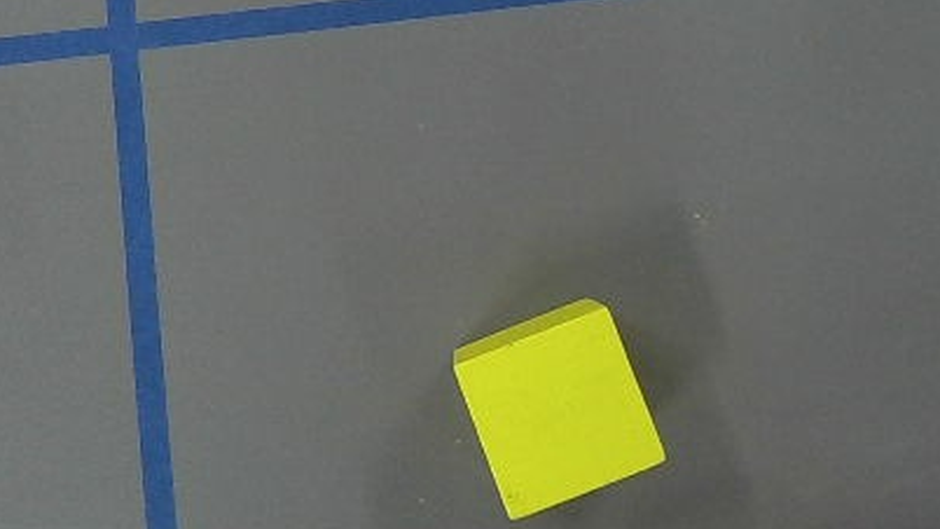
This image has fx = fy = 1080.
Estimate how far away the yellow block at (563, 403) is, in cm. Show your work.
Actual size ≈ 4.9 cm
Opposite edges: (480, 436), (632, 377)
Size in pixels = √((632 − 480)² + (436 − 377)²) = 163 px
Distance = focal length × actual size ÷ size in pixels = 1080 × 4.9 ÷ 163 = 32.5 cm
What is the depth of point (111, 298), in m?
0.378
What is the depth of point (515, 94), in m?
0.387
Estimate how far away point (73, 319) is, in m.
0.377
